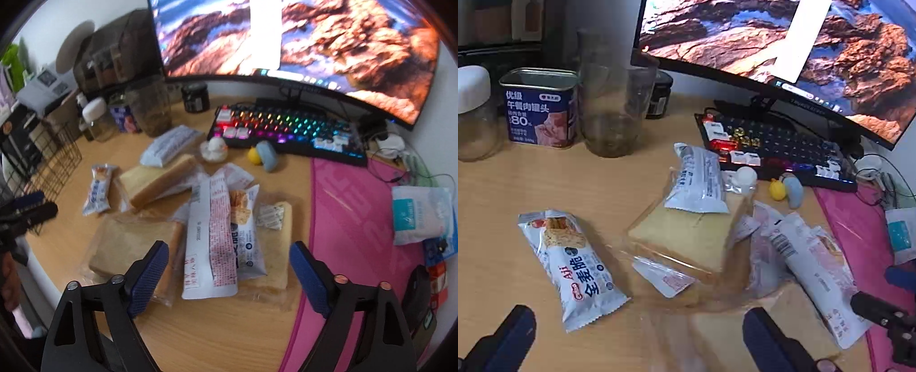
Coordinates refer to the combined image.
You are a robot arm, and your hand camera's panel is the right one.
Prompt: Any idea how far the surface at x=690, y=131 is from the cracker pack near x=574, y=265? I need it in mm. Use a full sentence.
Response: The distance of the surface at x=690, y=131 from the cracker pack near x=574, y=265 is about 297 millimeters.

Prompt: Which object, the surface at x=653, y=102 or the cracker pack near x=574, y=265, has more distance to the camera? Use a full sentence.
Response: When the surface at x=653, y=102 and the cracker pack near x=574, y=265 are compared by camera distance, the farther is the surface at x=653, y=102.

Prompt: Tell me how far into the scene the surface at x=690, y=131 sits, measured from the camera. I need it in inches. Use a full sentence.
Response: Relative to the camera, the surface at x=690, y=131 sits at a depth of 17.0 inches.

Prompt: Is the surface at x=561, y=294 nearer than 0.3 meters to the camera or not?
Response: Yep.

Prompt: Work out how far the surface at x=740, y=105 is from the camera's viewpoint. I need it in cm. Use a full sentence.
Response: The distance from the camera to the surface at x=740, y=105 is 56.5 centimeters.

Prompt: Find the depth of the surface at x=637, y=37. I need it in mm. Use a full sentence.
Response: From the viewpoint of this photo, the surface at x=637, y=37 is 304 millimeters away.

